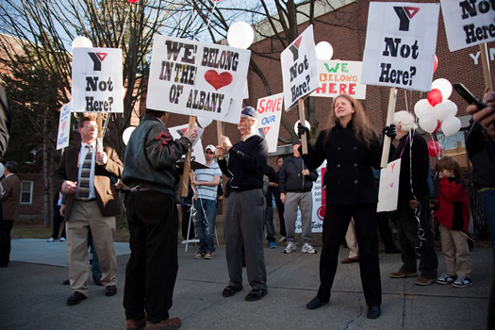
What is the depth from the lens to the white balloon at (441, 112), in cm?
600.0
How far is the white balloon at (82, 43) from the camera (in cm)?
634.0
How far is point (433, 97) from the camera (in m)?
6.445
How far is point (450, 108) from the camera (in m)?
6.066
